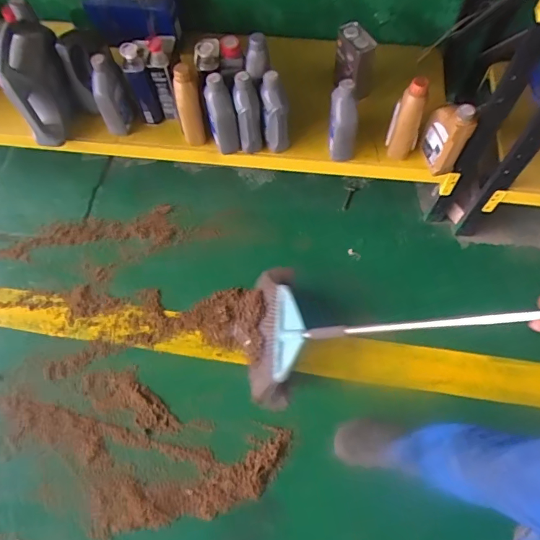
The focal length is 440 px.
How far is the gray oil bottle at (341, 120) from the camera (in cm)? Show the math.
Opposite edges: (346, 79), (341, 161)
Real size ≈ 21.4 cm
Apparent size = √((346 − 341)² + (161 − 79)²) = 82 px
Distance from the camera = focal length × real size / apparent size = 440 × 21.4 / 82 = 114.8 cm
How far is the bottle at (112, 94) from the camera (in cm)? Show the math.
Opposite edges: (93, 55), (126, 135)
Real size ≈ 23.6 cm
Apparent size = √((126 − 93)² + (135 − 55)²) = 87 px
Distance from the camera = focal length × real size / apparent size = 440 × 23.6 / 87 = 119.4 cm
